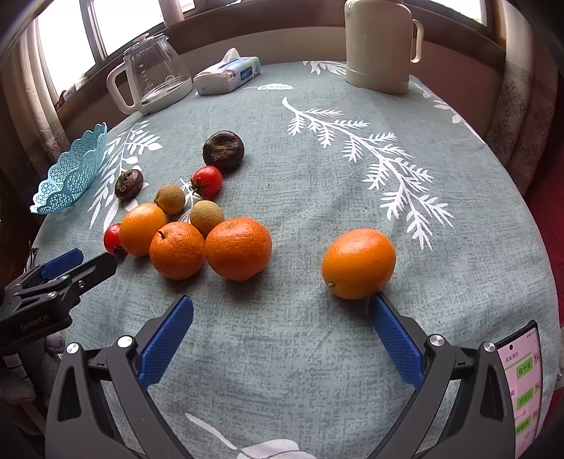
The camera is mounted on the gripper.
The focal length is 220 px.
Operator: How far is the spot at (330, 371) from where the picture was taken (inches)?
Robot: 3.7
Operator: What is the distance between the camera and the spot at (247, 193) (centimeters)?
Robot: 17.6
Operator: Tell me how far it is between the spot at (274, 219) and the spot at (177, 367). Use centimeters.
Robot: 12.1
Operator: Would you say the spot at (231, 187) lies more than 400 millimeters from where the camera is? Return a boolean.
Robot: False
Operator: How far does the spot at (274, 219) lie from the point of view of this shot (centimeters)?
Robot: 15.8
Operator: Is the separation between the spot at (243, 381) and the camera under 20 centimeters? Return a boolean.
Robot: True
